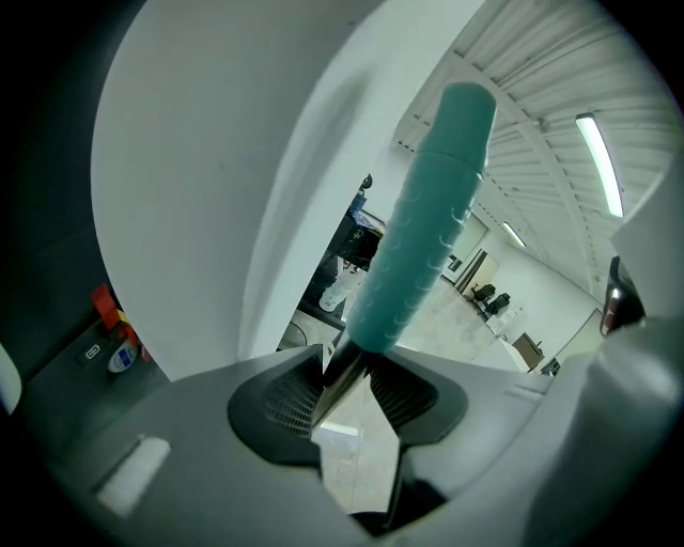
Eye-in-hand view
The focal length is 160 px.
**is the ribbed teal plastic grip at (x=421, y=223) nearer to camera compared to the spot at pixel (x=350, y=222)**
Yep.

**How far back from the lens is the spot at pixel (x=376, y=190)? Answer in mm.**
4940 mm.

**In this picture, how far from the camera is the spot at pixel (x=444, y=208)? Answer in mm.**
60 mm.

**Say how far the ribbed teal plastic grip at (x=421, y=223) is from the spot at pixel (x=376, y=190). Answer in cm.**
557.9 cm.

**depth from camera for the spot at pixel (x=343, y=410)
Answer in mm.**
771 mm.

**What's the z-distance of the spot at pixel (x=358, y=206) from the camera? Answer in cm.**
68.8 cm.

